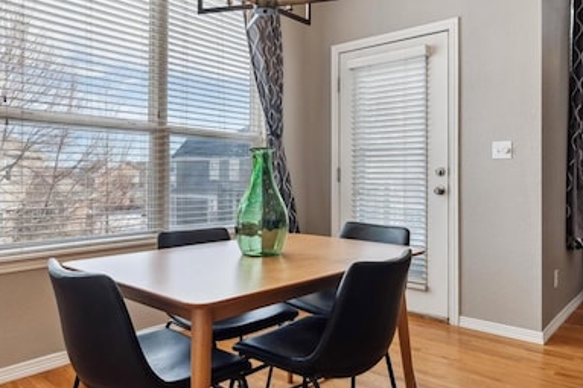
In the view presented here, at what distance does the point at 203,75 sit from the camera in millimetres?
3426

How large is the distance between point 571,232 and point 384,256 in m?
2.42

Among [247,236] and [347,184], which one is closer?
[247,236]

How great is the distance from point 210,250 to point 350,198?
2.15 metres

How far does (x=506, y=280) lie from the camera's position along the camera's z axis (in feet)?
10.7

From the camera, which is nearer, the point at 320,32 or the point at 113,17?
the point at 113,17

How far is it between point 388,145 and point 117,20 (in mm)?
2138

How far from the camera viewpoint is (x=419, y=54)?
142 inches

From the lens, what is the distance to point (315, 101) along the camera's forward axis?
14.1 ft

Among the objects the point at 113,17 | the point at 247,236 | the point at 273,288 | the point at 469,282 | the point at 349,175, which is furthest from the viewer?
the point at 349,175

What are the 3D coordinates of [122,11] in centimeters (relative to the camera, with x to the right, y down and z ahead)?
(-102, -110, 289)

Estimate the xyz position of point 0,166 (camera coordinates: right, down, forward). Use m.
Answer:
(-1.46, -0.14, 2.36)

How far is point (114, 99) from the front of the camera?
285 centimetres

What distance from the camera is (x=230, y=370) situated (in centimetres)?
148

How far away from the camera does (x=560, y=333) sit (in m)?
3.34

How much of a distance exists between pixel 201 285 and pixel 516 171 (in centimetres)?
250

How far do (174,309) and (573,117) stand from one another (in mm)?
3444

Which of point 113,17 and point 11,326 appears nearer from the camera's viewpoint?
point 11,326

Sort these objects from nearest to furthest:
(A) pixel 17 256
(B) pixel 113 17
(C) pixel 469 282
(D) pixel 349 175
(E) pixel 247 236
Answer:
(E) pixel 247 236 < (A) pixel 17 256 < (B) pixel 113 17 < (C) pixel 469 282 < (D) pixel 349 175

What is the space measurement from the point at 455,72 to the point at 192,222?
6.90 feet

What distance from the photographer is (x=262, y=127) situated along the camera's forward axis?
12.8 feet

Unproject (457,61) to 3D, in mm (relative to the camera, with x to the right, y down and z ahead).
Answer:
(1140, -917, 3453)

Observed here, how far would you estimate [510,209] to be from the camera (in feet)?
10.6
